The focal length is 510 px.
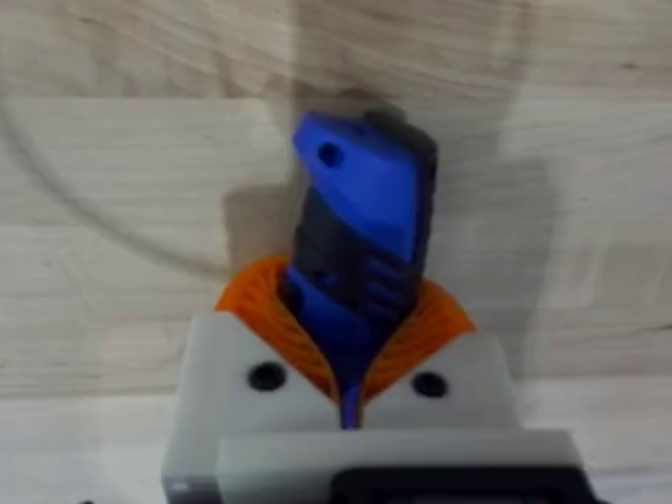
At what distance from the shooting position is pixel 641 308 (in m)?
0.230

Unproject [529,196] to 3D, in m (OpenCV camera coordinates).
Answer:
(0.073, -0.021, 0.192)

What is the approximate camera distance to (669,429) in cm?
28.3

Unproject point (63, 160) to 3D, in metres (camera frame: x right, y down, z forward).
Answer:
(-0.090, -0.030, 0.168)

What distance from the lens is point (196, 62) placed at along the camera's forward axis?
155 mm

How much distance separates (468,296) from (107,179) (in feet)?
0.482

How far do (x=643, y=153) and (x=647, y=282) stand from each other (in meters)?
0.064

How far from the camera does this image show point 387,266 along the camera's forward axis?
17.3 centimetres

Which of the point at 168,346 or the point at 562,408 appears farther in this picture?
the point at 562,408

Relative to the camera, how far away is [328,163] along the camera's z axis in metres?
0.167

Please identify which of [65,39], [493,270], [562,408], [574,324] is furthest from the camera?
[562,408]

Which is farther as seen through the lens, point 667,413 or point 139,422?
point 667,413

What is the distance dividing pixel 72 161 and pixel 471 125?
0.440ft

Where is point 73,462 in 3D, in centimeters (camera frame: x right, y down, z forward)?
(-13.0, 10.4, 25.5)

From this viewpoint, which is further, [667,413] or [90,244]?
[667,413]

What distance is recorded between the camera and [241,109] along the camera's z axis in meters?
0.164

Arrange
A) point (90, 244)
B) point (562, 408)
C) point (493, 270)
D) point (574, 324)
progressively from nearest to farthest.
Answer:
point (90, 244) → point (493, 270) → point (574, 324) → point (562, 408)

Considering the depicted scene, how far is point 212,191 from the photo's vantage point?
17.9 cm

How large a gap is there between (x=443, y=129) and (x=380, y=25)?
41 millimetres

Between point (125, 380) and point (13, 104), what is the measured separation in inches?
4.87

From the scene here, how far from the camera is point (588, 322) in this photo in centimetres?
23.2

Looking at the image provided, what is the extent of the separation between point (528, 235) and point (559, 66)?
65 millimetres

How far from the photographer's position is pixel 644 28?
0.161 metres
